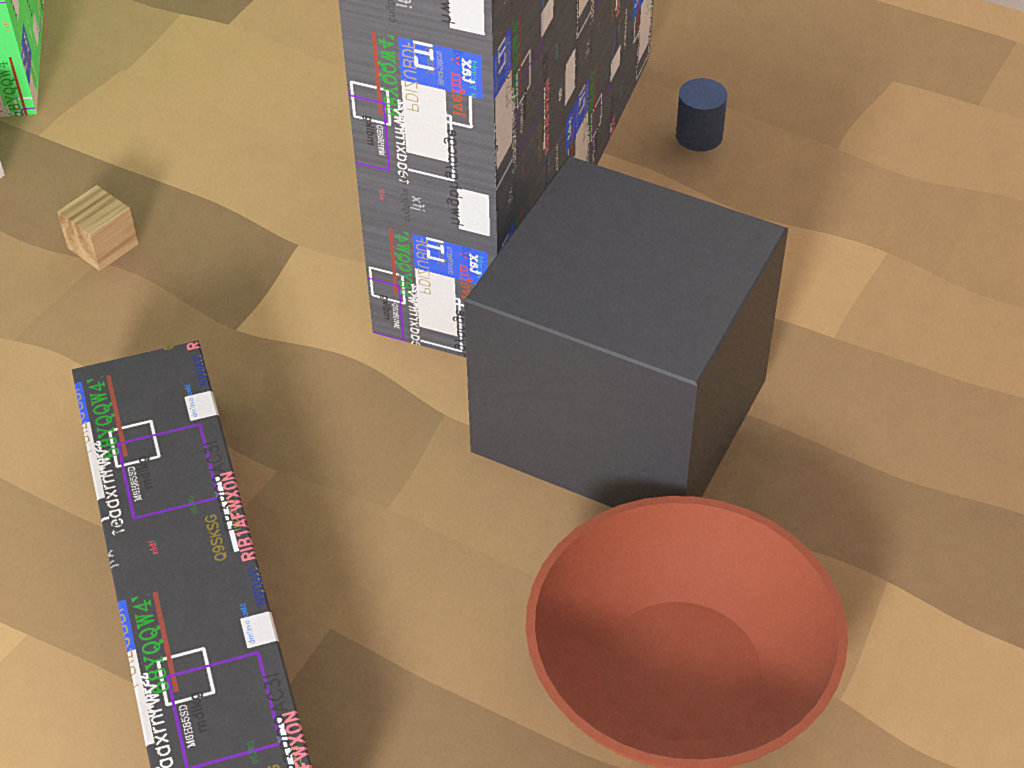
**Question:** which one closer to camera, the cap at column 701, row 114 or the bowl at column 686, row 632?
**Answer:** The bowl

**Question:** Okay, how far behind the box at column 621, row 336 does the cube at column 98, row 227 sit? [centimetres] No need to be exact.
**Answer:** About 12cm

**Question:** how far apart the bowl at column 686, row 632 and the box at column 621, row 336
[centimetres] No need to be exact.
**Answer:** About 10cm

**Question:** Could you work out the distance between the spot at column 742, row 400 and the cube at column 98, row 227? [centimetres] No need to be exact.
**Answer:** About 26cm

